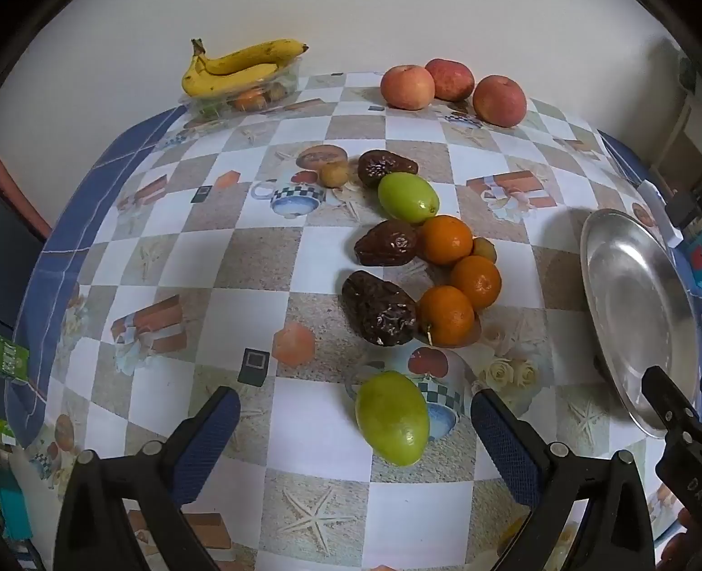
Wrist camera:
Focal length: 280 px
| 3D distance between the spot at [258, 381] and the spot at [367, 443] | 8cm |
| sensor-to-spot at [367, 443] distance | 15cm |
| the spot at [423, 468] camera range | 14cm |
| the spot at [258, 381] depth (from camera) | 17cm |
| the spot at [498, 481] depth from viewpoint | 13cm |
